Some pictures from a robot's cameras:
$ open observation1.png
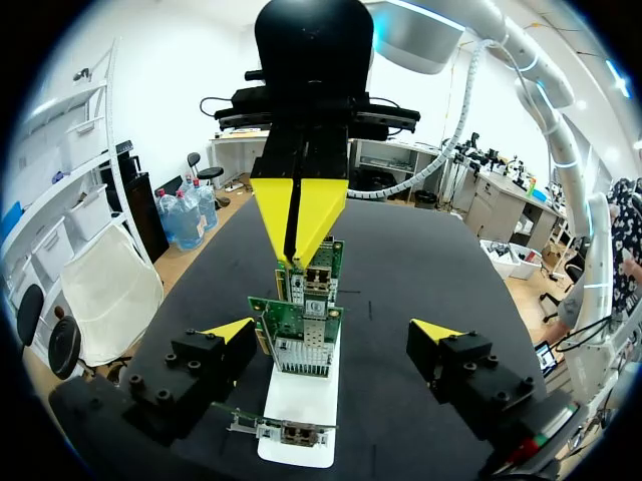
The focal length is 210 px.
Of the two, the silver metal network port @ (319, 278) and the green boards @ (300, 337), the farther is the green boards.
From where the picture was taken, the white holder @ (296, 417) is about 17.0 cm away.
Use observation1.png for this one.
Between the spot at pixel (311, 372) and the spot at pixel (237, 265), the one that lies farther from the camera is the spot at pixel (237, 265).
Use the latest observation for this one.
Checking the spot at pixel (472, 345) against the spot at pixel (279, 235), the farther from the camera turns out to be the spot at pixel (279, 235).
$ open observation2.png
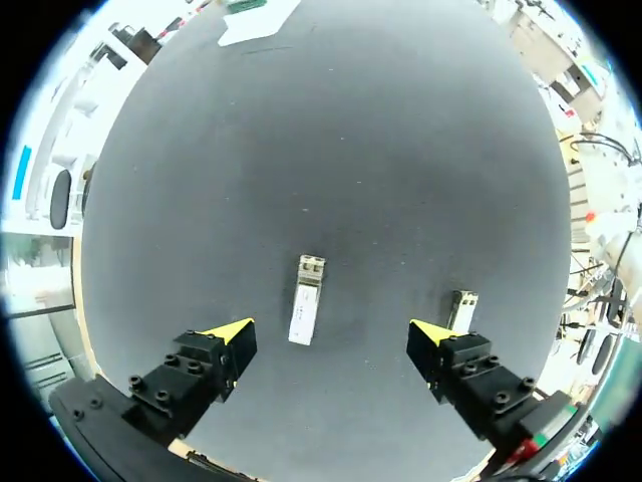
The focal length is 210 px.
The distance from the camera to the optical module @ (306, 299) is 12.0 cm.
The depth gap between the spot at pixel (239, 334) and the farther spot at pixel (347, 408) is 3.4 cm.
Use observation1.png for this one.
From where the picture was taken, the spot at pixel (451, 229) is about 55.6 cm away.
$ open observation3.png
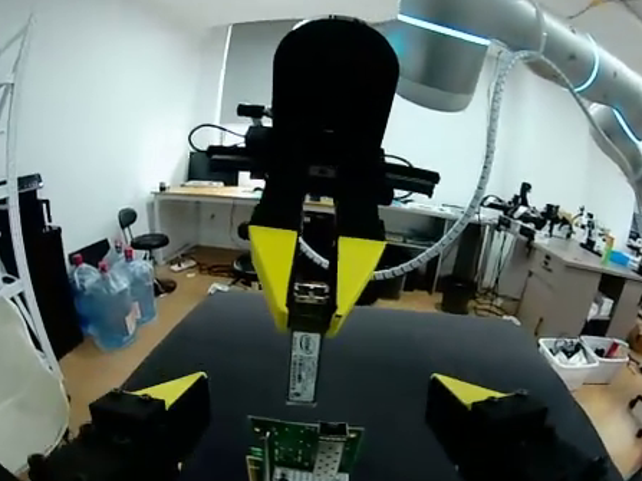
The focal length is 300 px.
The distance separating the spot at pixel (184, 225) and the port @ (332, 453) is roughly 327.0 cm.
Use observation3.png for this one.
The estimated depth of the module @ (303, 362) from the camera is 12.8 cm.
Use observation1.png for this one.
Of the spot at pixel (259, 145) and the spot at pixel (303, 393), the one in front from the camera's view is the spot at pixel (303, 393).
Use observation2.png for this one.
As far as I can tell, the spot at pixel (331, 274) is 12.4 cm from the camera.
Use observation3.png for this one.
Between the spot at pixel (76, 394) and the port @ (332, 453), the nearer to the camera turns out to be the port @ (332, 453).
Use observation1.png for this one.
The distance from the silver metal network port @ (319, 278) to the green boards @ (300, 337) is 6.2 cm.
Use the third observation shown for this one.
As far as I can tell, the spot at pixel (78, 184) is 159.9 cm from the camera.
